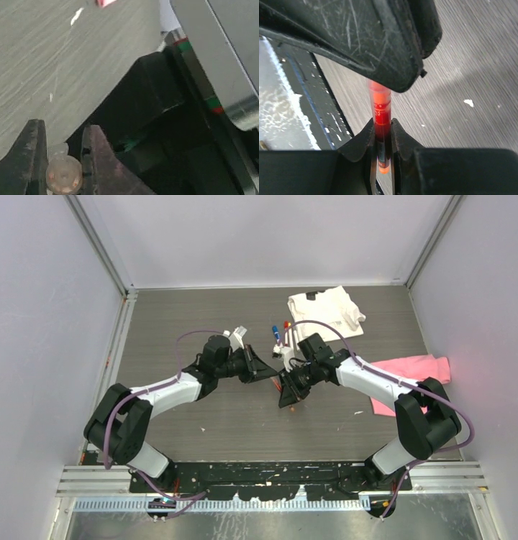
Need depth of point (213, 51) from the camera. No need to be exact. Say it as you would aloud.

one hundred nine millimetres

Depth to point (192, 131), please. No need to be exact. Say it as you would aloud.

one hundred fifty-nine millimetres

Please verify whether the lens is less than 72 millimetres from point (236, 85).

no

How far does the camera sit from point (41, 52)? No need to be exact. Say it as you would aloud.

three hundred eighty-six millimetres

